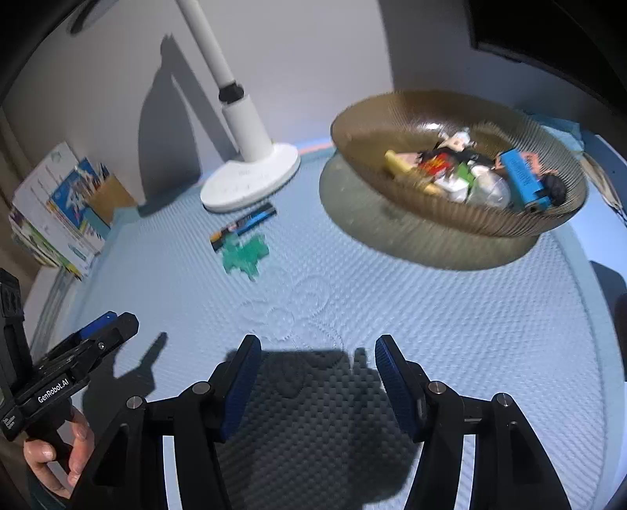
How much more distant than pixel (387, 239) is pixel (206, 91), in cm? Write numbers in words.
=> Eight centimetres
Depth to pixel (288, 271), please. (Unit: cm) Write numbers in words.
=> Twenty-one centimetres
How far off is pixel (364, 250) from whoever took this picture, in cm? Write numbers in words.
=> Twenty centimetres
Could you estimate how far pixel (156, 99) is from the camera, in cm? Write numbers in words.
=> Twenty-seven centimetres
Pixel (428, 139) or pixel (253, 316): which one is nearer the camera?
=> Pixel (253, 316)
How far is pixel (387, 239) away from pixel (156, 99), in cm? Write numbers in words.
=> Forty-six centimetres
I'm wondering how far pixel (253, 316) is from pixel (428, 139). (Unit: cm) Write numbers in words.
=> Thirty centimetres
